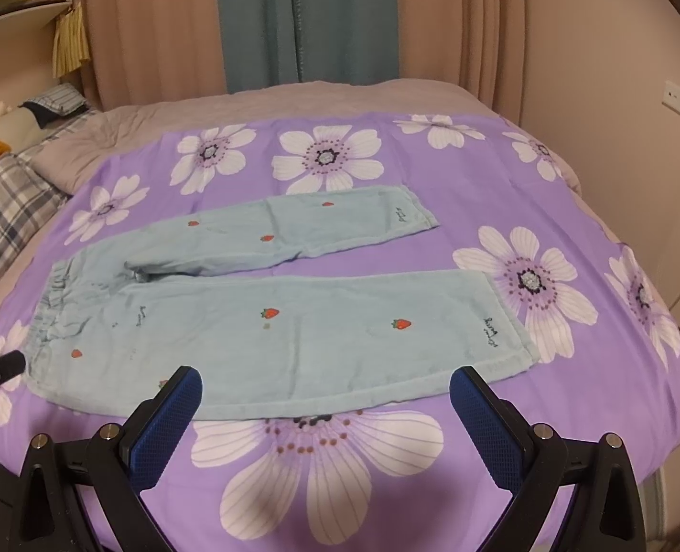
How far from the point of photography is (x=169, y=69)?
3.312 ft

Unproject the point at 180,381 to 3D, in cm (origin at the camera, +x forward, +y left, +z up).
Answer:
(8.9, 5.5, -3.7)

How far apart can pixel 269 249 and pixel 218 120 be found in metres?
0.704

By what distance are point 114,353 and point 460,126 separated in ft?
2.501

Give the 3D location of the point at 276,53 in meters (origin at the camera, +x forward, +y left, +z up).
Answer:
(1.020, 0.269, 0.975)

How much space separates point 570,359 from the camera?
0.244m

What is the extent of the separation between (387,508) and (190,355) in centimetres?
22.9

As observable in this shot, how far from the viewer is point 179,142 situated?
0.610 m

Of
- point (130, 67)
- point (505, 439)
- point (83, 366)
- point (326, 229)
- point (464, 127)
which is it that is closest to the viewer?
point (505, 439)

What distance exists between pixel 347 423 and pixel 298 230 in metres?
0.279

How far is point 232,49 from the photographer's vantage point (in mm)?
983

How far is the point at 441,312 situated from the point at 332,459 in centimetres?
18.1

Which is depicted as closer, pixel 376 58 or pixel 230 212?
pixel 230 212

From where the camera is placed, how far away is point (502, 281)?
329 millimetres

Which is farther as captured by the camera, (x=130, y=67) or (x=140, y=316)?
(x=130, y=67)

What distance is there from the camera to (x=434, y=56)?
3.353ft

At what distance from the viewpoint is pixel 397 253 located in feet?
1.234

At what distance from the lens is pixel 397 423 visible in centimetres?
21.8

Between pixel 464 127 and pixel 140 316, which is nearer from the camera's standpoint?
pixel 140 316

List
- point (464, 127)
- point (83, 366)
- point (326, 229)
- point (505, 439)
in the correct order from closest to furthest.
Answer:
point (505, 439) < point (83, 366) < point (326, 229) < point (464, 127)

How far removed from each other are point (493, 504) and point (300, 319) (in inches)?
9.86

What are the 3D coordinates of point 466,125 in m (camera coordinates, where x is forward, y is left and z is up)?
(0.595, -0.301, 0.355)

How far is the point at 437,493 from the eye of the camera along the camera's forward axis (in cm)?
17.1
